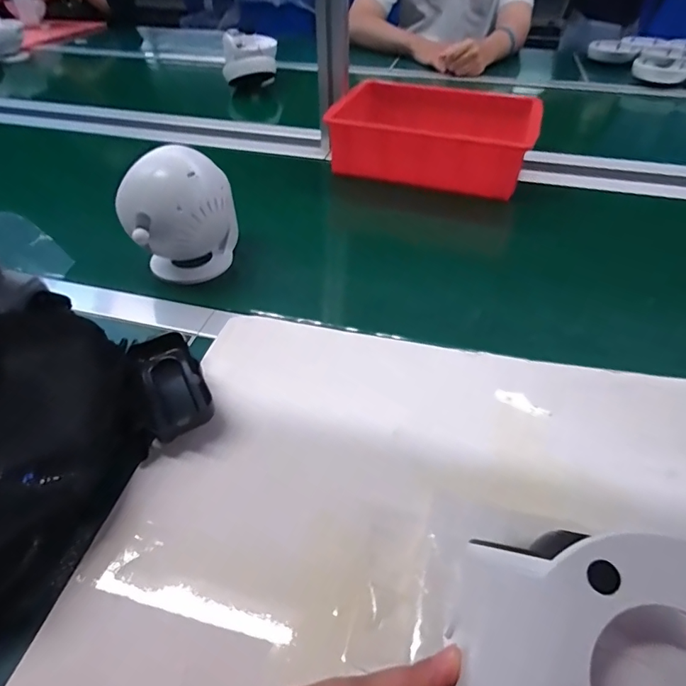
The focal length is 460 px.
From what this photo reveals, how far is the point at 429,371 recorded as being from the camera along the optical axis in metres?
0.41

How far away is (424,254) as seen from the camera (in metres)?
0.92

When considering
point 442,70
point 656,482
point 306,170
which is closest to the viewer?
point 656,482

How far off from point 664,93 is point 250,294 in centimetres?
102.3

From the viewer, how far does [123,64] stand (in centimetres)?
153.0

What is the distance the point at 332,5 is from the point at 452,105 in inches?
8.99

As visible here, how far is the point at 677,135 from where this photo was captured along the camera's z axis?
187.7 centimetres

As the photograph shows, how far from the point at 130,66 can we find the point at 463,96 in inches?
53.07

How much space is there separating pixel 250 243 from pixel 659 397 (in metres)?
0.81

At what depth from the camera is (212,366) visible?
16.17 inches

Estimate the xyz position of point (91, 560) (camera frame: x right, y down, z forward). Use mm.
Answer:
(-162, 140, 295)

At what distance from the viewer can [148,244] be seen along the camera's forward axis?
18.37 inches

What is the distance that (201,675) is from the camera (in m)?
0.25

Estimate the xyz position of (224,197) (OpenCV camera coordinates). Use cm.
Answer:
(-12.3, -15.1, 47.6)

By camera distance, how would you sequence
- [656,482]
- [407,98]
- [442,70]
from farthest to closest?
1. [442,70]
2. [407,98]
3. [656,482]

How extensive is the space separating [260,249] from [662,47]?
109.7 centimetres

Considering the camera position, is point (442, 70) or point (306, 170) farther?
point (442, 70)

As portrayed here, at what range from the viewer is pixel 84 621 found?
266mm

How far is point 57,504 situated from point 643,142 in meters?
2.31

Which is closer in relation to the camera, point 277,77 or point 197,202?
point 197,202

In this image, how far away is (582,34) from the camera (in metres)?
1.58

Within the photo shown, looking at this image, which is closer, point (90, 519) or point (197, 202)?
point (90, 519)

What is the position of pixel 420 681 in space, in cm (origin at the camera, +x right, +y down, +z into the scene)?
(3.1, 13.5, 18.3)
